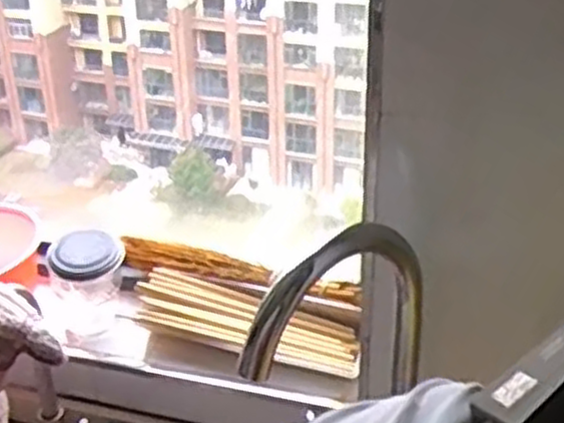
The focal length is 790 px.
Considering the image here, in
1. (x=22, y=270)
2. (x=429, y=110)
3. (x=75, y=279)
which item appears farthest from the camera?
(x=22, y=270)

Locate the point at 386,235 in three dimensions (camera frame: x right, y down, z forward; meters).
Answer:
(0.081, 0.018, 0.622)

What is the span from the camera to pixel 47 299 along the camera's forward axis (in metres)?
0.91

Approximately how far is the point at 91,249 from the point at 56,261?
0.04 m

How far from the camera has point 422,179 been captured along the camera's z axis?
2.243 ft

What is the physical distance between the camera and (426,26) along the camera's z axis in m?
0.60

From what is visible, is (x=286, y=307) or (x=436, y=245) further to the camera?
(x=436, y=245)

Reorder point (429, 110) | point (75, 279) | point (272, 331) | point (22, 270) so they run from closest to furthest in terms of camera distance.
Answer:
1. point (272, 331)
2. point (429, 110)
3. point (75, 279)
4. point (22, 270)

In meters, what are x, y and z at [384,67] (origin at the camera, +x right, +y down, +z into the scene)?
(0.080, -0.113, 0.619)

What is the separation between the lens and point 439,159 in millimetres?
676

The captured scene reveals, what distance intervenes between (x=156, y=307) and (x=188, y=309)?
3.7cm

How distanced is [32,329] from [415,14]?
0.42 meters

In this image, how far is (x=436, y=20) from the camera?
60.2cm

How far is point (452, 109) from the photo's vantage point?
65.2cm

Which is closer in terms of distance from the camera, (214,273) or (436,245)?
(436,245)

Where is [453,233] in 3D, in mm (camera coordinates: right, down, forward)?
(149, 18, 703)

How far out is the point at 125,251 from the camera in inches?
35.15

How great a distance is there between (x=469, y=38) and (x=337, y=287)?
13.80 inches

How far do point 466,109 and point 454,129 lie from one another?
20 millimetres

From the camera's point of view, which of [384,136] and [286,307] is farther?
[384,136]

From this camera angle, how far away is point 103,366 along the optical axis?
88.4cm

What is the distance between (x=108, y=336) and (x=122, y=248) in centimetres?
10.4

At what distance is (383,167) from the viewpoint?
2.208 ft
